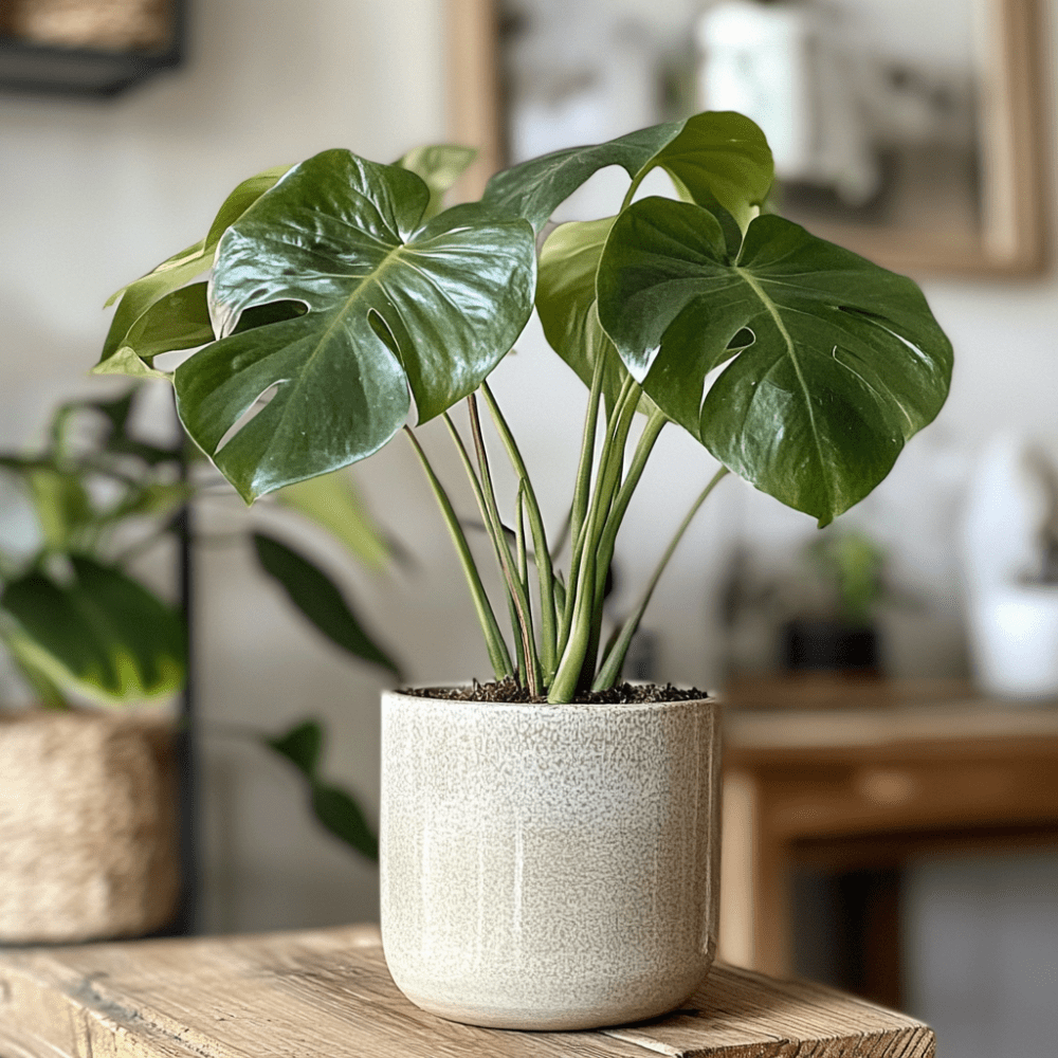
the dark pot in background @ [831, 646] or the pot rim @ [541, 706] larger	pot rim
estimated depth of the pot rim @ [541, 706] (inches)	38.6
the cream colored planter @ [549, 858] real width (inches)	6.0
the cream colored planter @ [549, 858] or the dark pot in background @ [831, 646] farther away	dark pot in background
